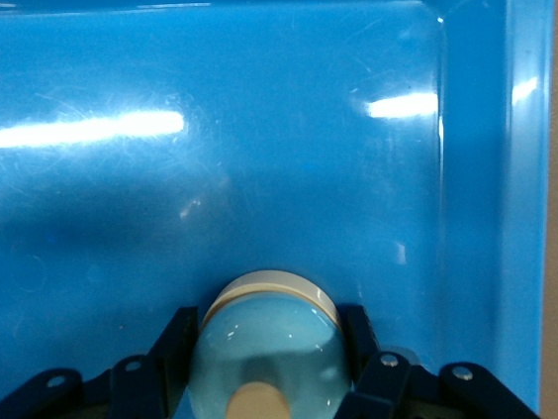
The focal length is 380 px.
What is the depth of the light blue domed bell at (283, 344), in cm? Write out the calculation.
Real size ~ 5.2 cm
Edge pixels: (196, 344), (344, 344)
Apparent size = 344 - 196 = 148 px
Depth = focal length * real size / apparent size = 380 * 5.2 / 148 = 13.4 cm
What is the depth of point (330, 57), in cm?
14.7
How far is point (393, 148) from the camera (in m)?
0.147
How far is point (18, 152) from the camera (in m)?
0.159
